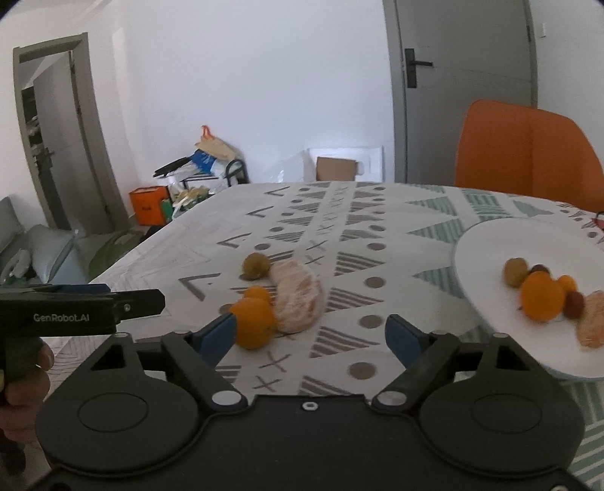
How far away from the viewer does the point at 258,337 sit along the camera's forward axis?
196mm

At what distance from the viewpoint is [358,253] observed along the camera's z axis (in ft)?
0.928

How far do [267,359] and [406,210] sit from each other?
265mm

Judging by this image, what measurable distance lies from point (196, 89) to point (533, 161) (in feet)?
6.595

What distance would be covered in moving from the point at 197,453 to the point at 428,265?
10.12 inches

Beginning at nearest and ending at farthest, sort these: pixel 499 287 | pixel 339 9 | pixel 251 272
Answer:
pixel 499 287
pixel 251 272
pixel 339 9

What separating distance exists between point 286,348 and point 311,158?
1596 millimetres

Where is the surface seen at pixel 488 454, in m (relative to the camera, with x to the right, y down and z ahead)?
(0.033, 0.038, 0.033)

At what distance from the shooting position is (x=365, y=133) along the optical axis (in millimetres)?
1519

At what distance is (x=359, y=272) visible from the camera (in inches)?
10.44

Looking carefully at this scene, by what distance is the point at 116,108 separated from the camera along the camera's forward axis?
1871 millimetres

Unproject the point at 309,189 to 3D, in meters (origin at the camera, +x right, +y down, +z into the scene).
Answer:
(-0.001, -0.103, 0.472)

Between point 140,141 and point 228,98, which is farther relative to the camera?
point 140,141

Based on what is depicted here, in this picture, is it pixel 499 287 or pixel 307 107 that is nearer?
pixel 499 287

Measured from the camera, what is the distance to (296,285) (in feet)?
0.783

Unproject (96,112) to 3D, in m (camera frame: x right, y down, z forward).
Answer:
(-1.896, -1.218, 1.736)

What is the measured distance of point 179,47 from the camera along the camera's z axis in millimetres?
1501

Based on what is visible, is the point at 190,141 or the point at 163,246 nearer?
the point at 163,246

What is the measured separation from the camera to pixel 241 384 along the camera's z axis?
17.7 centimetres

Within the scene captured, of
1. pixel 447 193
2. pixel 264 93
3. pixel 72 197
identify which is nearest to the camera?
pixel 447 193

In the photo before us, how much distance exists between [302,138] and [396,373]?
167.3 cm

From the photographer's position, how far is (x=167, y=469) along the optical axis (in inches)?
1.30

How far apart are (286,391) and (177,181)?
2.007m
